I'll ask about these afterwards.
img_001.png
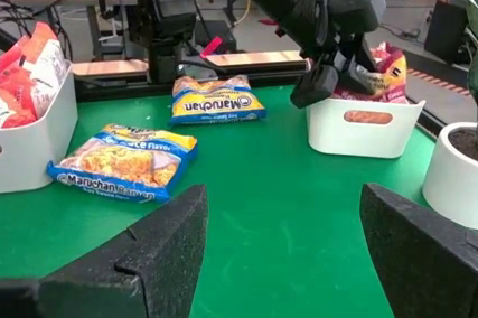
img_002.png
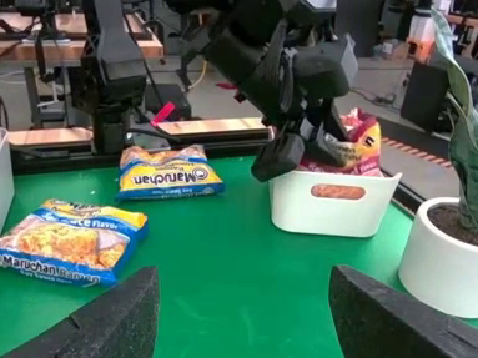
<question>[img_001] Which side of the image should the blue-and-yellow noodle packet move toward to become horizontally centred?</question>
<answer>Right</answer>
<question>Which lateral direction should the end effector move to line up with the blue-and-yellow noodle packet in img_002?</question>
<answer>Left</answer>
